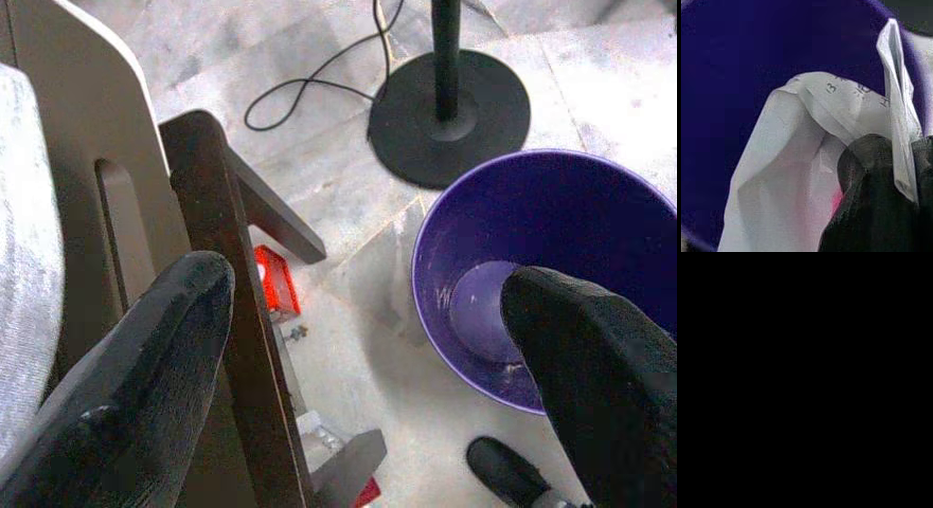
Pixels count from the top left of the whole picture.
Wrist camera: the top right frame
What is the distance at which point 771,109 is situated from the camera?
0.406 feet

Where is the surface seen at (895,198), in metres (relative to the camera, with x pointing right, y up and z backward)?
(0.015, -0.012, -0.062)

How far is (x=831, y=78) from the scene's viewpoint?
0.11 metres

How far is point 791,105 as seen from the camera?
12.1 centimetres

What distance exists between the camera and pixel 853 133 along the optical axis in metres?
0.10

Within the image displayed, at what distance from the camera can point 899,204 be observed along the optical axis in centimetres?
6.1

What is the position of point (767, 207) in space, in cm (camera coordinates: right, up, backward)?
(-1.3, -2.7, -12.5)

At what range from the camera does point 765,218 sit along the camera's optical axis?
0.409ft

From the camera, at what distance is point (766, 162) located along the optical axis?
0.406ft

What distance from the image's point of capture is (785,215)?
0.410 feet

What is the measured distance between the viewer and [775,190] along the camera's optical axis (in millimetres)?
127
